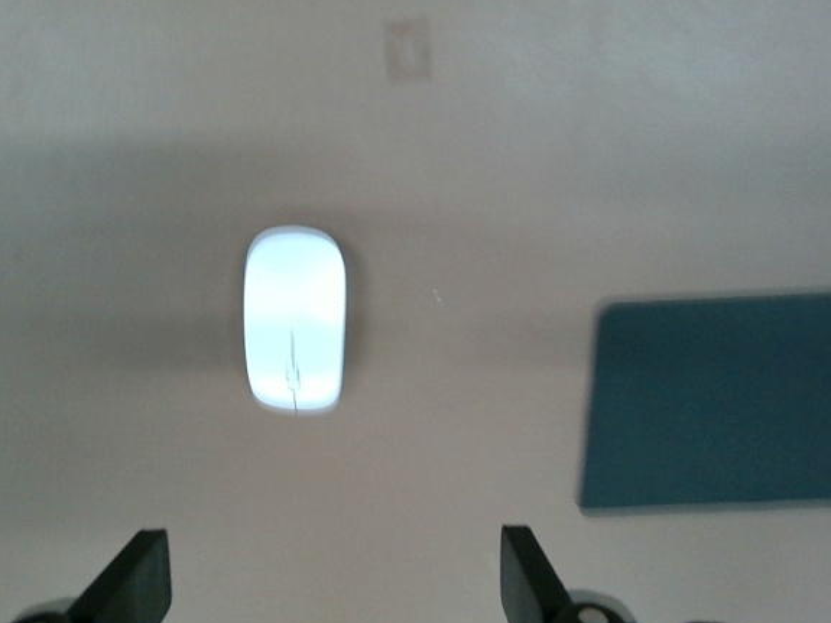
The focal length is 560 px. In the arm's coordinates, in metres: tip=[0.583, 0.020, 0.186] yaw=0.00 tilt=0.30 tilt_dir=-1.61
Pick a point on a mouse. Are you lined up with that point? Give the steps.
Mouse: at (295, 320)
Spot straight below the gripper: (358, 307)
Offset right in the picture ≈ -0.036 m
Offset up in the picture ≈ -0.001 m
Picture right, in the arm's axes = (cos(yaw), sin(yaw)) = (cos(0.00), sin(0.00)) = (1.000, 0.000)
Picture up, in the arm's axes = (-sin(yaw), cos(yaw)) = (0.000, 1.000)
Move = offset right * picture right + offset up * picture up = -0.036 * (1.000, 0.000) + (-0.001) * (0.000, 1.000) = (-0.036, -0.001) m
Goal = tip + move = (0.583, 0.020) + (-0.036, -0.001) = (0.547, 0.019) m
Length of the move = sqrt((-0.036)^2 + (-0.001)^2) = 0.036 m
Lined up (within 0.02 m)? 0.036 >= 0.02, so no
